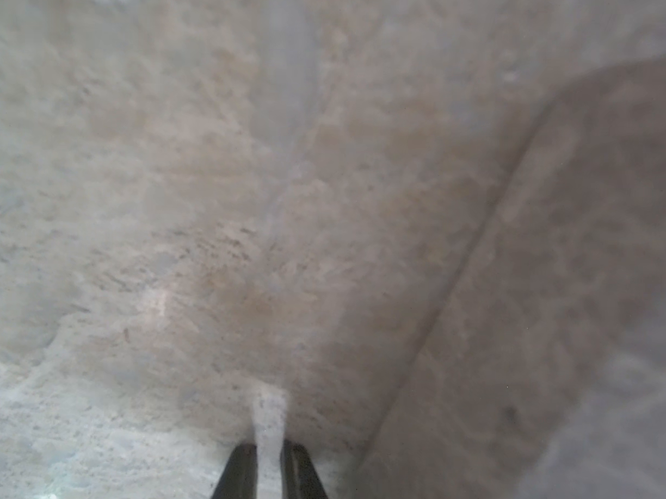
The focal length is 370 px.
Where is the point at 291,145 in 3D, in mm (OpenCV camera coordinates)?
(-7, -16, 61)

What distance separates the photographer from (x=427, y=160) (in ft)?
0.212

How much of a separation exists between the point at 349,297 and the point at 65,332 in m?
0.060

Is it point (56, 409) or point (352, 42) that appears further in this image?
point (56, 409)

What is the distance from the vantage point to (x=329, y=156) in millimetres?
62

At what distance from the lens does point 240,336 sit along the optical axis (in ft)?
0.245

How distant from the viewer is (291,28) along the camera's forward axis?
5.4 cm

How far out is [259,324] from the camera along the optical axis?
7.4 cm

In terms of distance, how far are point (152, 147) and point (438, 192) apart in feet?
0.163

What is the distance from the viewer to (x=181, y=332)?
72mm

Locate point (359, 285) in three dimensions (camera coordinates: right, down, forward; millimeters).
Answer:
(4, 7, 73)

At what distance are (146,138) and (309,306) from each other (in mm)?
42

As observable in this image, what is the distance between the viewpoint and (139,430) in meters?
0.083

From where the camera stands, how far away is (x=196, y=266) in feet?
0.219

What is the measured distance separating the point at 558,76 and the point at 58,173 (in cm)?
8.2

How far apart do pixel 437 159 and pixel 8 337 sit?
0.091 meters

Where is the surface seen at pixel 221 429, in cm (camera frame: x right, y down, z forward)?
(-2.8, 4.1, 8.5)

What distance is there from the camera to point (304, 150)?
61 millimetres

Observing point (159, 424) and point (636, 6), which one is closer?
point (636, 6)
